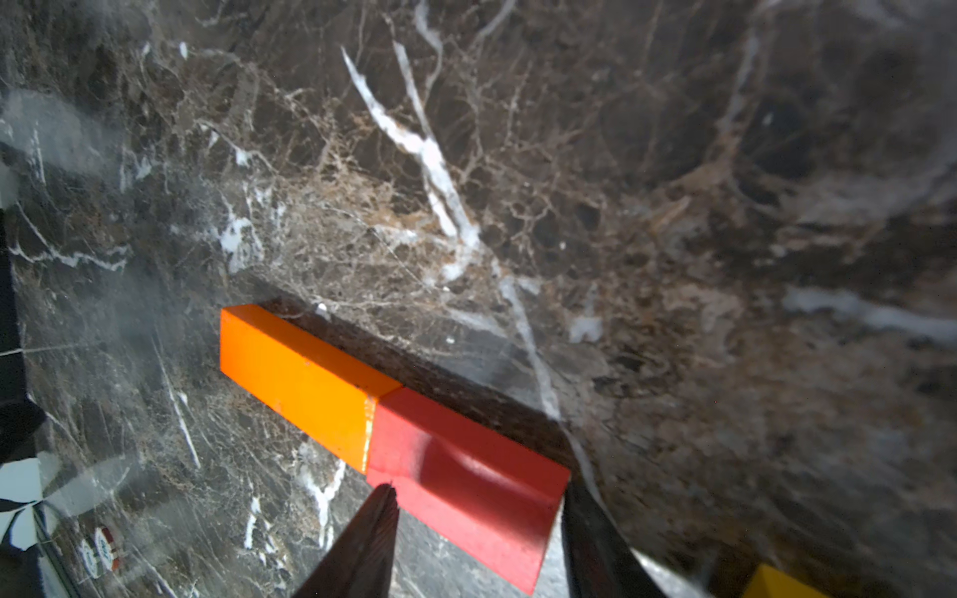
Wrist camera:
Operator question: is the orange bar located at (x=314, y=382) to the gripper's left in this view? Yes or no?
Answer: Yes.
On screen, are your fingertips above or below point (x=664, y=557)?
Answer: Above.
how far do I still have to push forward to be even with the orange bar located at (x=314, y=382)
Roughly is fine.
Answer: 3 cm.
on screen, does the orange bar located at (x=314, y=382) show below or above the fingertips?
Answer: Above.
